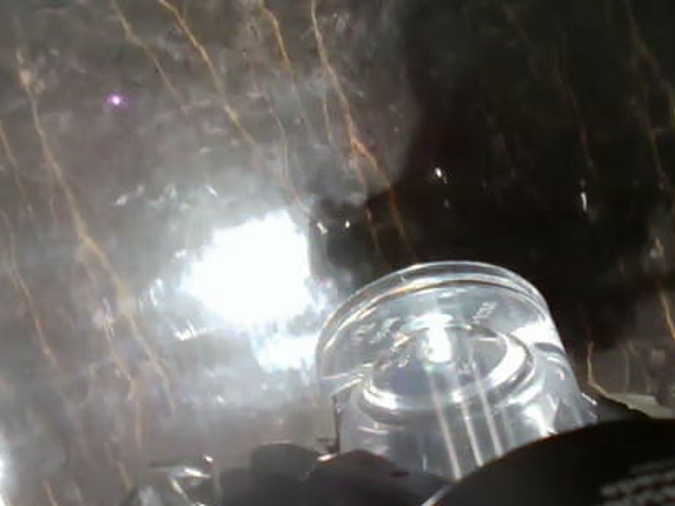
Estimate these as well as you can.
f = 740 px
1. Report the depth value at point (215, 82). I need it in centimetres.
Approx. 37.3 centimetres.
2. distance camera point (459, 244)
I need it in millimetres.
Approx. 374 millimetres.
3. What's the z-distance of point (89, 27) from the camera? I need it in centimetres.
Approx. 37.2 centimetres.
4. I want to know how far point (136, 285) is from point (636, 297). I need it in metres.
Approx. 0.253 metres.
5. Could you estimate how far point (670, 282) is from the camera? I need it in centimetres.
Approx. 37.3 centimetres.
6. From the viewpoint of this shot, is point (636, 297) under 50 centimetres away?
Yes.
